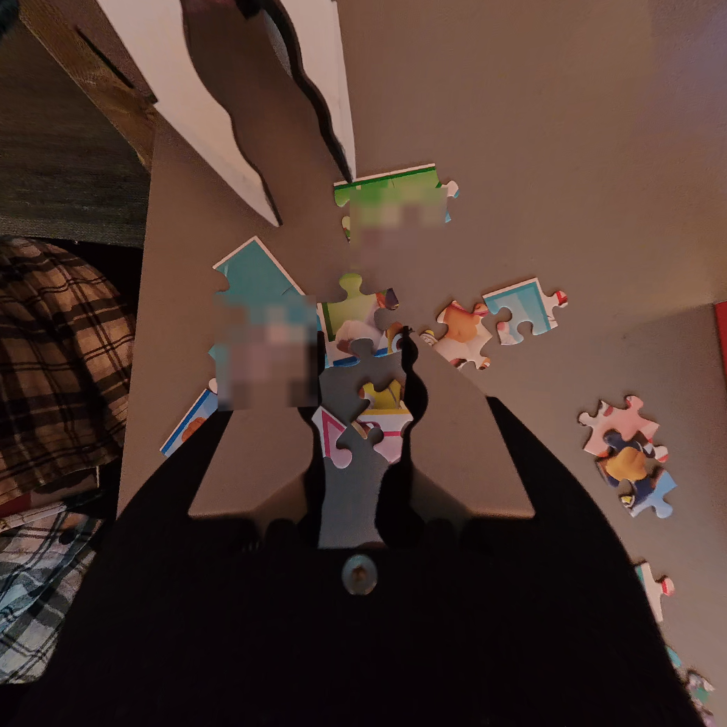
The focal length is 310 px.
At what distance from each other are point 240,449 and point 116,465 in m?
0.293

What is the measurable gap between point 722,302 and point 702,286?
0.047 feet

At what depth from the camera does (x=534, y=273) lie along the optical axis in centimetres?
19.3

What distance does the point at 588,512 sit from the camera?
0.063 m

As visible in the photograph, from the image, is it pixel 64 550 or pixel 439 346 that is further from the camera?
pixel 64 550

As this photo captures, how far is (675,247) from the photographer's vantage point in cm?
19.8

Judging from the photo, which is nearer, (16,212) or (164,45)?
(164,45)

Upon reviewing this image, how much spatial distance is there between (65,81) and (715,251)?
1570mm

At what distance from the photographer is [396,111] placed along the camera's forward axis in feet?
0.647

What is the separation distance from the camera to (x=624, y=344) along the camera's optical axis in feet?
0.627

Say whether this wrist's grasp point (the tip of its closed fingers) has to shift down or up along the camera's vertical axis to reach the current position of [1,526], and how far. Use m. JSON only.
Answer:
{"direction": "down", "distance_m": 0.121}

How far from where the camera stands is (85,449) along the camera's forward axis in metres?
0.252

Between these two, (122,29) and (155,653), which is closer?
(155,653)

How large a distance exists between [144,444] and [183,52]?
0.181 meters

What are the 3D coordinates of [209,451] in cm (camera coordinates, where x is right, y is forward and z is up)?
(-3.8, 7.5, -2.2)

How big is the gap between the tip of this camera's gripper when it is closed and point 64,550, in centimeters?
29.8

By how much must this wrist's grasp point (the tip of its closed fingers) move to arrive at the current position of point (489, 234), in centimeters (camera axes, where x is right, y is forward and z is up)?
(8.0, 4.1, 6.7)

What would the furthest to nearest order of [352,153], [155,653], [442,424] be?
[352,153]
[442,424]
[155,653]

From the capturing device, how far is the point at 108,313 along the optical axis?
0.986 ft

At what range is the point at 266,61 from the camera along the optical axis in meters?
0.196

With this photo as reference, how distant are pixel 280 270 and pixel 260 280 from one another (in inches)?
0.52

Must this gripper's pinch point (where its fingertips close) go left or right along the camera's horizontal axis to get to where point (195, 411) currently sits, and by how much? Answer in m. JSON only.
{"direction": "left", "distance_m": 0.098}

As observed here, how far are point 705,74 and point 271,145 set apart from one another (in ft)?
0.981

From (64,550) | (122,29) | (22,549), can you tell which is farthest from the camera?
(64,550)

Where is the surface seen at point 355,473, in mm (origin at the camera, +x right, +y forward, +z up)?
(-5, 177, -64)

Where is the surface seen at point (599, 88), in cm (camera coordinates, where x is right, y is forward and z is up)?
(15.8, 20.5, 18.5)

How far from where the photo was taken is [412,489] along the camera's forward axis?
74 millimetres
